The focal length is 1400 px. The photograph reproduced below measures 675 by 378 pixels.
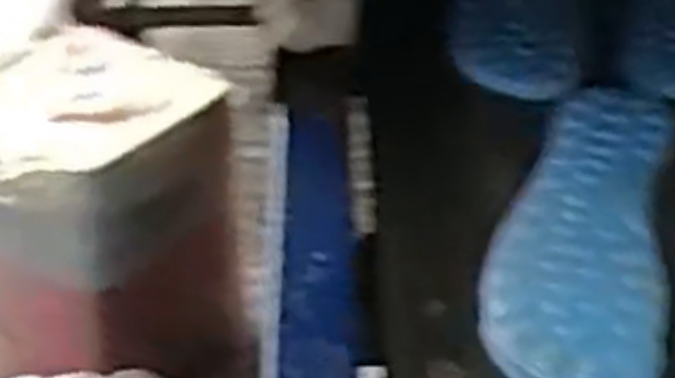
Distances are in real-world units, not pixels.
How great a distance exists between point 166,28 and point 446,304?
4.855 feet

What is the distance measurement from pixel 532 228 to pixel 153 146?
0.78m

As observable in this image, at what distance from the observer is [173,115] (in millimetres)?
1447

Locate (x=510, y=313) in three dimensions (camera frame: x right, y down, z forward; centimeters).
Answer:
(7.8, 5.6, 62.8)

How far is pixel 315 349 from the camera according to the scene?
0.60 meters

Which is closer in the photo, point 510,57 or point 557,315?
point 557,315

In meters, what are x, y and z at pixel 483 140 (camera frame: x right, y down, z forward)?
(0.084, -0.028, 0.802)

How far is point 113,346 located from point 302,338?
844mm

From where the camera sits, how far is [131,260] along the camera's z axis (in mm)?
1359

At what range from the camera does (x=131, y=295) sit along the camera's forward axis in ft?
4.51

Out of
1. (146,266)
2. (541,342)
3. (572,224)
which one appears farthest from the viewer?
(146,266)

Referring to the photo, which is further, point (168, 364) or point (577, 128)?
point (168, 364)

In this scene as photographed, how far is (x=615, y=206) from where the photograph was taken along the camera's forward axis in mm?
697

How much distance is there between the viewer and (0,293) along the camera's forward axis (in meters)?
1.45

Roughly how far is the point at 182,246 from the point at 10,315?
21.6 centimetres

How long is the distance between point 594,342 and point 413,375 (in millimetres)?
82

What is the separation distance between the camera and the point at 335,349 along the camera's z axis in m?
0.60

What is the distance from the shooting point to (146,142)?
1.40 m

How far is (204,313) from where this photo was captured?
138.0 cm

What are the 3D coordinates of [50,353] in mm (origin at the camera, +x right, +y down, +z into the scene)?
(-299, 171, 1450)

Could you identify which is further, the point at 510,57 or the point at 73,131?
the point at 73,131

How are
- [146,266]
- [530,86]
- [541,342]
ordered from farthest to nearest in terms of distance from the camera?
[146,266]
[530,86]
[541,342]

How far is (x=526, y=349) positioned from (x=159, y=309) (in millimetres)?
816
